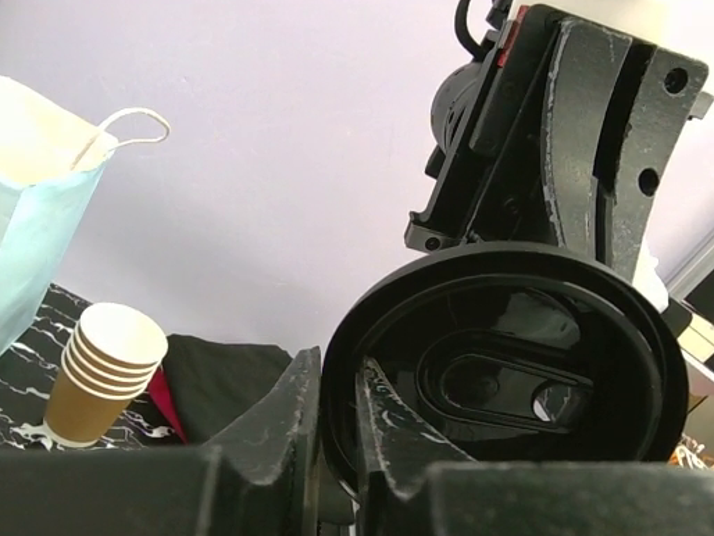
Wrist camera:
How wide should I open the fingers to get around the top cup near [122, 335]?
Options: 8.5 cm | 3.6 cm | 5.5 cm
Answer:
8.5 cm
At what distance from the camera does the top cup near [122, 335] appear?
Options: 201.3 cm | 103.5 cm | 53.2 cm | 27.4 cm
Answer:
53.2 cm
